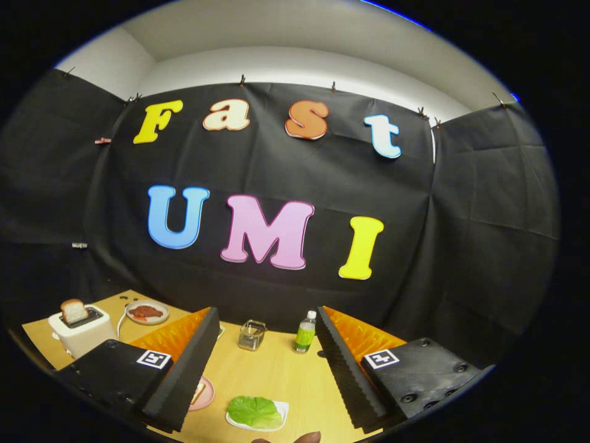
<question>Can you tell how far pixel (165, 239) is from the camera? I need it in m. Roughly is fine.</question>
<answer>About 0.78 meters.</answer>
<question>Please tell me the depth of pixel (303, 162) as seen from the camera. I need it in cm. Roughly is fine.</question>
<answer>About 79 centimeters.</answer>
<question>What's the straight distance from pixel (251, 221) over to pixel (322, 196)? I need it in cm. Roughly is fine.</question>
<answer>About 30 centimeters.</answer>
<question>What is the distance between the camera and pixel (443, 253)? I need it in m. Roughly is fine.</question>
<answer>About 0.76 meters.</answer>
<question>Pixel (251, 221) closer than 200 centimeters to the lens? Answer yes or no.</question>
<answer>Yes.</answer>
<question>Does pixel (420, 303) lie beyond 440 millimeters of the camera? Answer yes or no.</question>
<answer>Yes.</answer>
